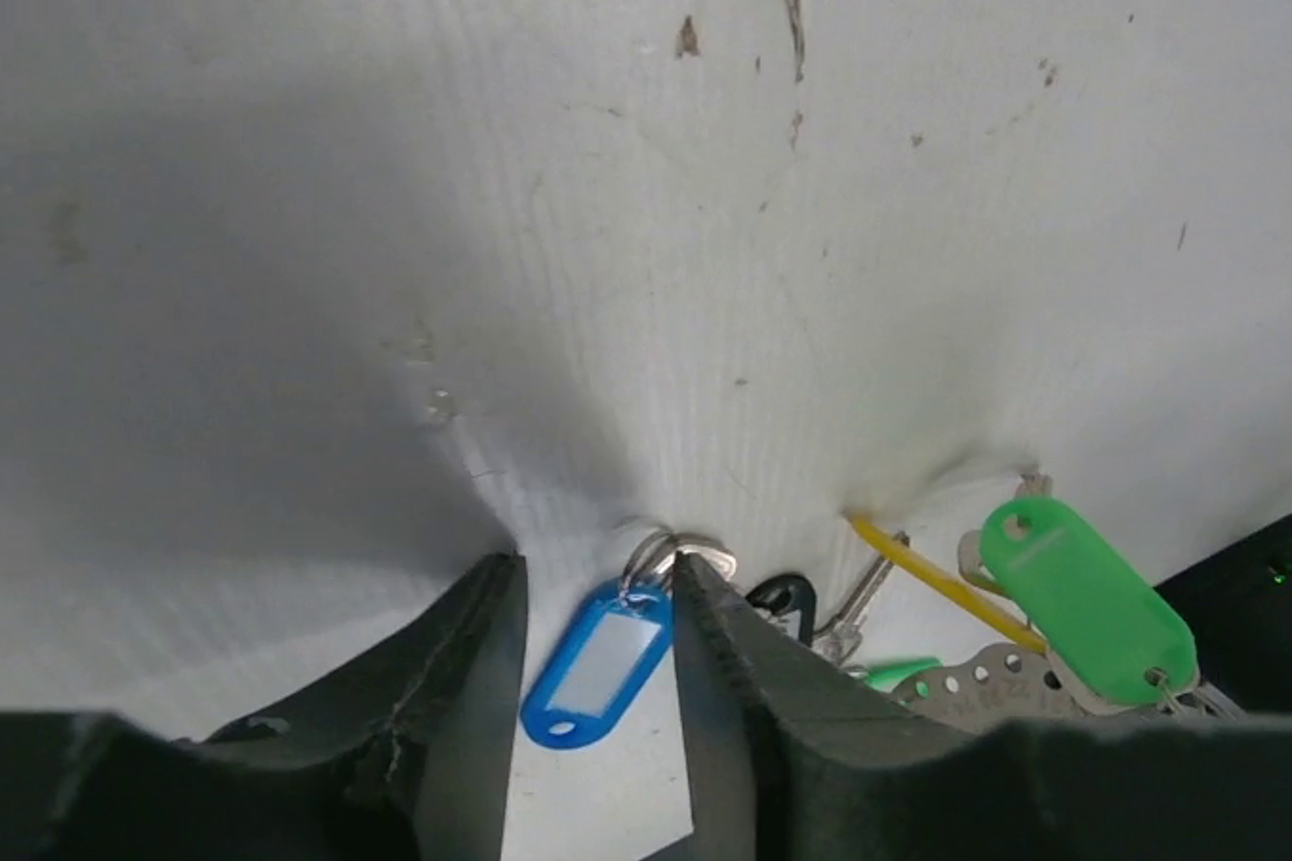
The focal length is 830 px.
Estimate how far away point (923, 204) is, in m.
0.144
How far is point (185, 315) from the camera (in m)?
0.099
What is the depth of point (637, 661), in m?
0.188
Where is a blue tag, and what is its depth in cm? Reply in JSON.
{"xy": [612, 648], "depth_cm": 18.1}
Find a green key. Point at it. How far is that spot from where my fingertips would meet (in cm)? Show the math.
Where the fingertips would meet: pixel (595, 566), depth ≈ 14.9 cm
Green key: pixel (1117, 633), depth ≈ 16.8 cm
Forward = object depth - fingertip depth = 16.8 - 14.9 = 1.9 cm
Right of the fingertips ≈ 10.7 cm
Down from the fingertips ≈ 1.6 cm
Straight-line distance = √(forward² + right² + down²) = √(1.9² + 10.7² + 1.6²) = 11.0 cm
